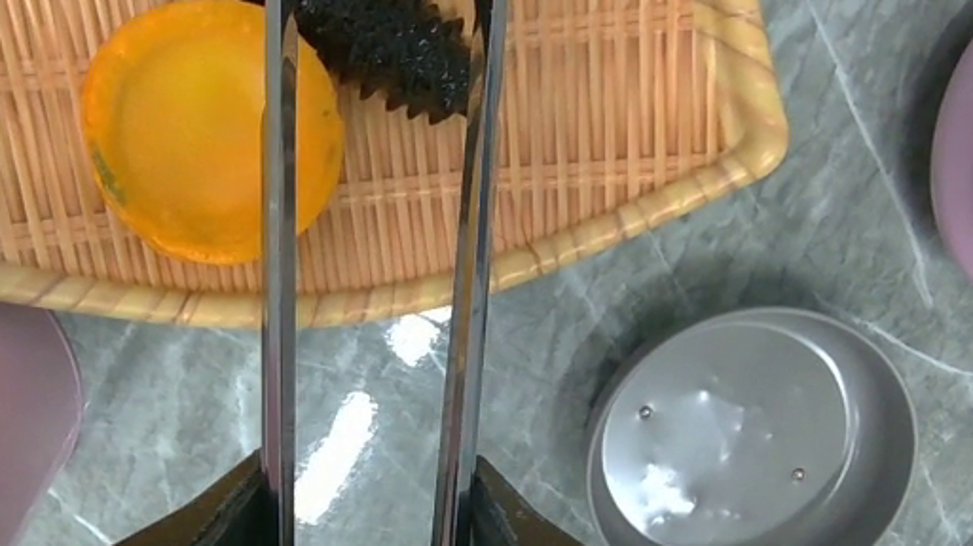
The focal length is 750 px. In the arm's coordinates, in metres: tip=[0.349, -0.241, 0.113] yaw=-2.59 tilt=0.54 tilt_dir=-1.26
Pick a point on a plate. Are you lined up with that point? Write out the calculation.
Plate: pixel (708, 146)
Where the gripper would land: (342, 323)
Error right in the image ≈ 0.098 m
Error up in the image ≈ 0.058 m
Image right, in the arm's axes = (cos(yaw), sin(yaw)) = (cos(-2.59), sin(-2.59)) = (-0.852, -0.524)
Image up, in the arm's axes = (-sin(yaw), cos(yaw)) = (0.524, -0.852)
Move = error right * image right + error up * image up = 0.098 * (-0.852, -0.524) + 0.058 * (0.524, -0.852) = (-0.053, -0.101) m
Goal = tip + move = (0.349, -0.241) + (-0.053, -0.101) = (0.296, -0.342) m
Distance to move = sqrt((-0.053)^2 + (-0.101)^2) = 0.114 m
Lined up (within 0.02 m)? 0.114 >= 0.02, so no
